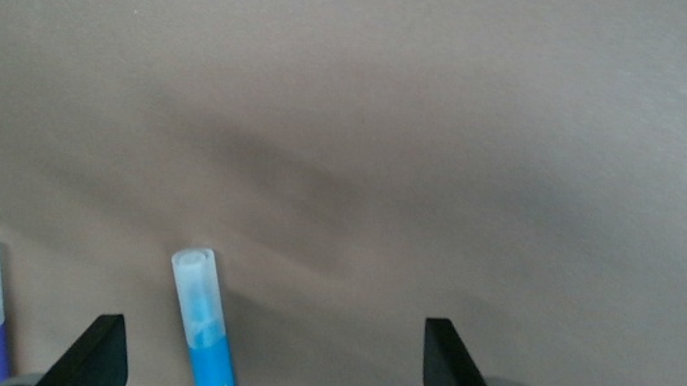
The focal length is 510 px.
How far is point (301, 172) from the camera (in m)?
0.18
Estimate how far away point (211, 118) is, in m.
0.18
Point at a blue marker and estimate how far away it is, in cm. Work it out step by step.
Position in the image: (194, 264)
Edge pixels: (190, 357), (227, 351)
Apparent span = sqrt((227 - 190)**2 + (357 - 351)**2) = 37 px
True span ~ 1.4 cm
Depth = focal length * true span / apparent span = 510 * 1.4 / 37 = 19.3 cm
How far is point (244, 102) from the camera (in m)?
0.17
